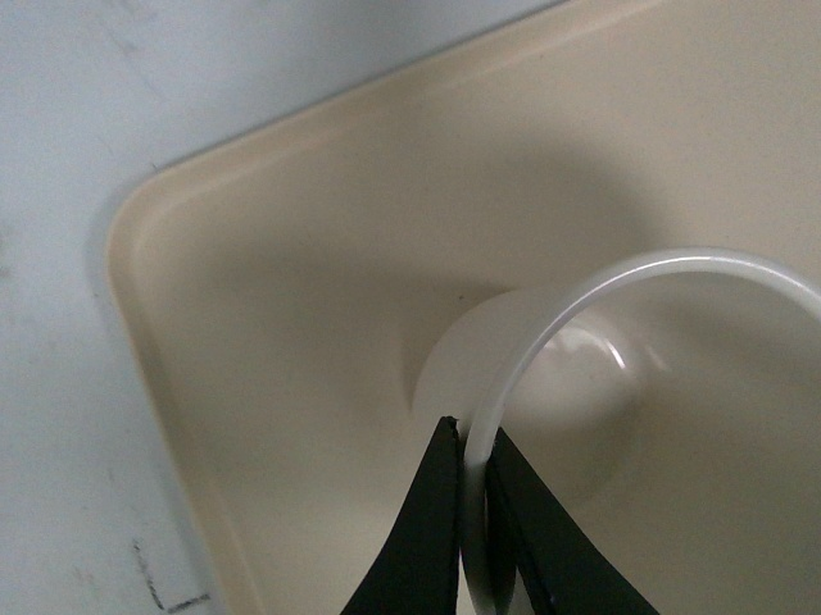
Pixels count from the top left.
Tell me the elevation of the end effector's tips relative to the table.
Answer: 0.082 metres
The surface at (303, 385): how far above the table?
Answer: 0.000 metres
